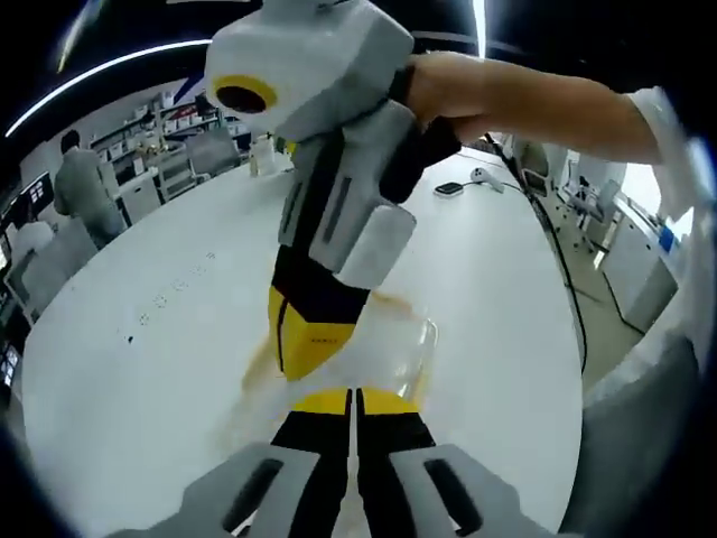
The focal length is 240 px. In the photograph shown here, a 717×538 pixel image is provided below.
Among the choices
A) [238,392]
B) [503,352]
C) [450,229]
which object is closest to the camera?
[238,392]

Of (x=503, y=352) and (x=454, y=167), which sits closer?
(x=503, y=352)

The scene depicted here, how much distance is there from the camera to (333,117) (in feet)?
0.256

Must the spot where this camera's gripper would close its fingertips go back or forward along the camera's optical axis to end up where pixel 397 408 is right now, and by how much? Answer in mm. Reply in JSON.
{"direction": "back", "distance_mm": 37}

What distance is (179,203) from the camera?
0.659m

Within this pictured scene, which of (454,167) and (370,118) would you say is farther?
(454,167)

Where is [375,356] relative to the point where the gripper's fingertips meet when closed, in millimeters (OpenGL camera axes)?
(25, -33, -114)

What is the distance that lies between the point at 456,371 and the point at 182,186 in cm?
297.2

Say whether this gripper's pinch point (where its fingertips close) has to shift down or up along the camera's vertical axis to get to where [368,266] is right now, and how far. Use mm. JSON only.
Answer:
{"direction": "up", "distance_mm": 54}

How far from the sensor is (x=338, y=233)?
8.6 centimetres

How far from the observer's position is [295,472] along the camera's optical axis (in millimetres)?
46

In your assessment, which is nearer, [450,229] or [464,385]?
[464,385]

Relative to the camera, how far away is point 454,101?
7.5cm

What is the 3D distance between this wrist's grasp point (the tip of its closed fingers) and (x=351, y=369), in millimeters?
112

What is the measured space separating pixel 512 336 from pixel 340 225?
27.7 centimetres

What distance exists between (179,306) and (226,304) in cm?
9.0

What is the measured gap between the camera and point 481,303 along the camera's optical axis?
292mm

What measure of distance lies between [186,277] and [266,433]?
30.6cm

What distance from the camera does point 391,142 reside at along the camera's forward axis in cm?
7.3

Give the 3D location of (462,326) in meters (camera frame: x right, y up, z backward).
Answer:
(0.131, -0.061, -0.265)

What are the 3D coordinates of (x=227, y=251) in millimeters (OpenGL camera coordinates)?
(-235, 47, -394)

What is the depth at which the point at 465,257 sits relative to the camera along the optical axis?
1.220 feet

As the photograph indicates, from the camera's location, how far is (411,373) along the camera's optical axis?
222 millimetres

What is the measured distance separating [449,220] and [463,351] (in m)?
0.321

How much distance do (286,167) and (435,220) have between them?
2.094 feet

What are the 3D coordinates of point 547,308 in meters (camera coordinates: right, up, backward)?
(0.297, -0.049, -0.275)

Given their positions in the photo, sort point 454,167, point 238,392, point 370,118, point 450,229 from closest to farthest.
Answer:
point 370,118 < point 238,392 < point 450,229 < point 454,167
